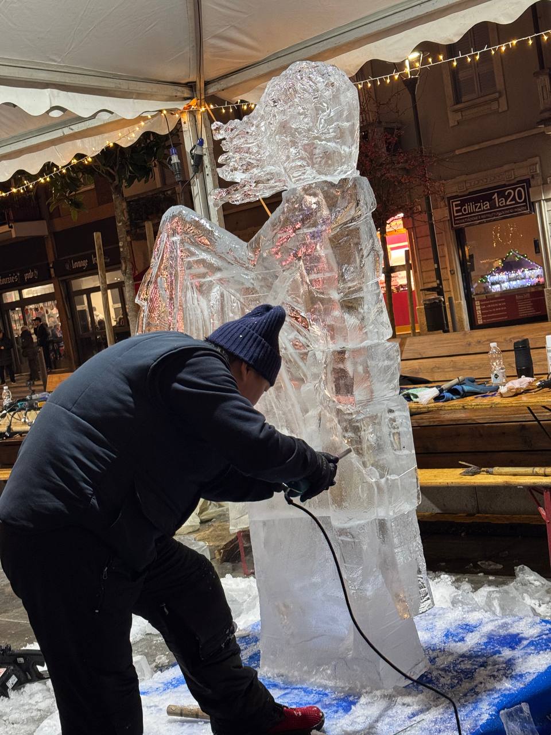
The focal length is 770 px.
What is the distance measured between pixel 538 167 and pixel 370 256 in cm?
1301

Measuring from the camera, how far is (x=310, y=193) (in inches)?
118

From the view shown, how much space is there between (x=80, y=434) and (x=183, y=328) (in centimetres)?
124

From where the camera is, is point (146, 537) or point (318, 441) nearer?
point (146, 537)

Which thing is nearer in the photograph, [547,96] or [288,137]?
[288,137]

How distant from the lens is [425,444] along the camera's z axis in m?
5.38

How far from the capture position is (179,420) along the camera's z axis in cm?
219

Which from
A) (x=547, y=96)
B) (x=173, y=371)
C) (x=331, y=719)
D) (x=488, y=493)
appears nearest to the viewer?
(x=173, y=371)

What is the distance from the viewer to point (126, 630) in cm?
224

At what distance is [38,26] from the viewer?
3.88m

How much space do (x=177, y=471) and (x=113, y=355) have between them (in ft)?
1.24

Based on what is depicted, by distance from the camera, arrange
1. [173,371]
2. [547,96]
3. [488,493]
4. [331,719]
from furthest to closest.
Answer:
[547,96]
[488,493]
[331,719]
[173,371]

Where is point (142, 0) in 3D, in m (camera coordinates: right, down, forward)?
(-0.68, -1.87, 3.92)

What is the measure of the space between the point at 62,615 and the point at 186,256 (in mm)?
1623

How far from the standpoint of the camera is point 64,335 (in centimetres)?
2141

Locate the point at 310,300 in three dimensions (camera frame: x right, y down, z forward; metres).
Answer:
(0.14, -0.27, 3.05)

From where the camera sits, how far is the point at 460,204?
15.6 metres

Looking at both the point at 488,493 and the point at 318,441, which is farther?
the point at 488,493

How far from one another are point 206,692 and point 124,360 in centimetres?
119

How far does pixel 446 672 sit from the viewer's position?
2982mm

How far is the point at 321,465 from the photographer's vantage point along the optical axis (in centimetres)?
240

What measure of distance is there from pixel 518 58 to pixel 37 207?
13586 mm

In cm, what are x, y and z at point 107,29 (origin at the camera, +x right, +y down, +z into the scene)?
(-89, -179, 407)
